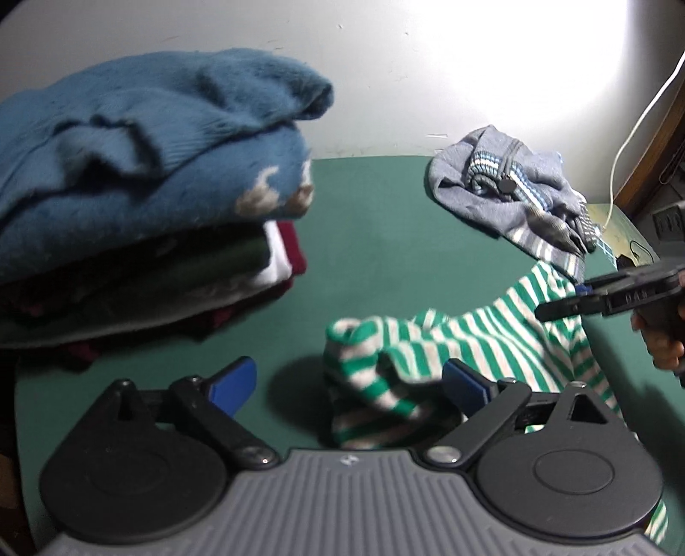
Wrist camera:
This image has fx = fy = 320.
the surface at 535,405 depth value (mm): 83
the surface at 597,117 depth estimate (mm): 543
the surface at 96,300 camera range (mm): 138
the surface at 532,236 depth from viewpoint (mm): 378
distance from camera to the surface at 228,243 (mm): 164
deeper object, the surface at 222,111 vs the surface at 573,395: surface at 222,111
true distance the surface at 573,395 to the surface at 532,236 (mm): 361
